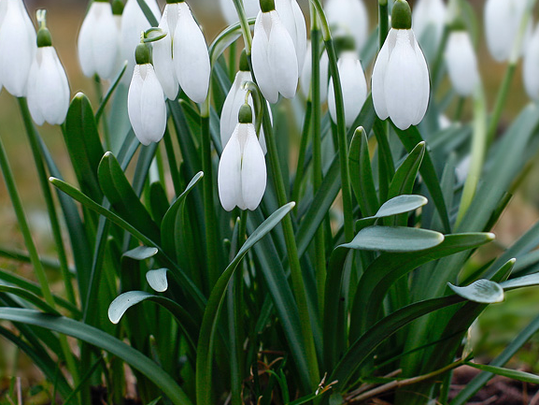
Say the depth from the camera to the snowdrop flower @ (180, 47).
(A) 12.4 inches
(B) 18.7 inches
A

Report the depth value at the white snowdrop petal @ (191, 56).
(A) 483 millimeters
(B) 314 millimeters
B

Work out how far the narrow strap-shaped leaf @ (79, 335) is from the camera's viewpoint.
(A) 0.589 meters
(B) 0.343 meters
B

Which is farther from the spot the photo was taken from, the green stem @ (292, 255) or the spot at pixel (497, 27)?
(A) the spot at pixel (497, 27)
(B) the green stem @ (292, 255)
A

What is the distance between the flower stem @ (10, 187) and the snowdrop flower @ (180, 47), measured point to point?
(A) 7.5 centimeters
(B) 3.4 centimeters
A

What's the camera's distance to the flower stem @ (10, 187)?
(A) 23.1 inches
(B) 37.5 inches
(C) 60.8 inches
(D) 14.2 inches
D

